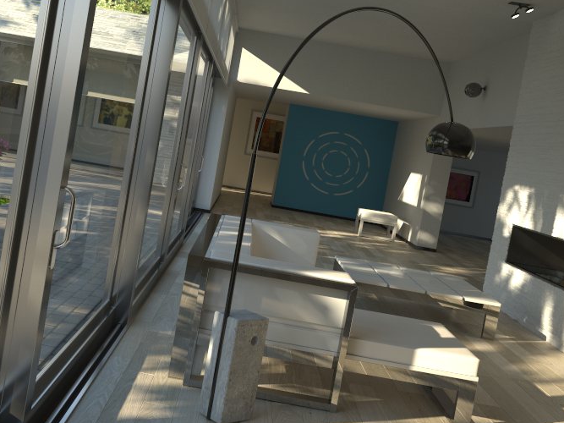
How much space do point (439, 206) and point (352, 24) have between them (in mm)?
3741

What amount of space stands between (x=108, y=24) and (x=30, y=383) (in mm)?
1523

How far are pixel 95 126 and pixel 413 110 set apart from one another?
950 centimetres

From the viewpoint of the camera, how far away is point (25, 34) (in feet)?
7.80

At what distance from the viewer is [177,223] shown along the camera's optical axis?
7787 millimetres

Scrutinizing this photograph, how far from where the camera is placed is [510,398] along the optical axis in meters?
4.66

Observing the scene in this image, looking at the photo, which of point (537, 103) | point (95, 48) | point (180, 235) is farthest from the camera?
point (180, 235)

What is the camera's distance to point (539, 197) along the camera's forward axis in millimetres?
7323

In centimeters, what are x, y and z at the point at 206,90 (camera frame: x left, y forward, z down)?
(83, 822, -133)

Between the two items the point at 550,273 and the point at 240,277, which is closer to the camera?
the point at 240,277

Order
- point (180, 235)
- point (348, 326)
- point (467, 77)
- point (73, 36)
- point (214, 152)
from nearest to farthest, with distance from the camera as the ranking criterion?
point (73, 36) → point (348, 326) → point (180, 235) → point (467, 77) → point (214, 152)

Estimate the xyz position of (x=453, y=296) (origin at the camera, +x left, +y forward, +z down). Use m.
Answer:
(-1.39, 6.24, 0.68)

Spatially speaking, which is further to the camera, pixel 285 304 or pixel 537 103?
pixel 537 103

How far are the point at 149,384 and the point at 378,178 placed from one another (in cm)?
1248

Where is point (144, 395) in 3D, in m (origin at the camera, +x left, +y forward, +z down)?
(0.65, 3.52, 0.86)

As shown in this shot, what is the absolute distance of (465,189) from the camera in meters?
17.0

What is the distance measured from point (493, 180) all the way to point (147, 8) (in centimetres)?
1398

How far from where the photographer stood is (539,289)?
22.9ft

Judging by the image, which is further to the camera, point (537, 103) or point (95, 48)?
point (537, 103)

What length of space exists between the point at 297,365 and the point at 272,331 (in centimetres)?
73

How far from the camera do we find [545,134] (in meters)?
7.39

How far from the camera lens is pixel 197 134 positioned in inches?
324

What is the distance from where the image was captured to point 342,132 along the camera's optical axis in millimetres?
15661
